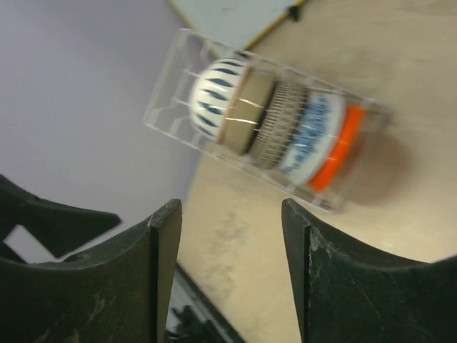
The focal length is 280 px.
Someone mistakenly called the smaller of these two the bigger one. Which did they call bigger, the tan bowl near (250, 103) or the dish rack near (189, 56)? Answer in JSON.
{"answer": "the tan bowl"}

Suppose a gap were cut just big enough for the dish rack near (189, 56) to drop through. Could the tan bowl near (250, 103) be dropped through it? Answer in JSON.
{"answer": "yes"}

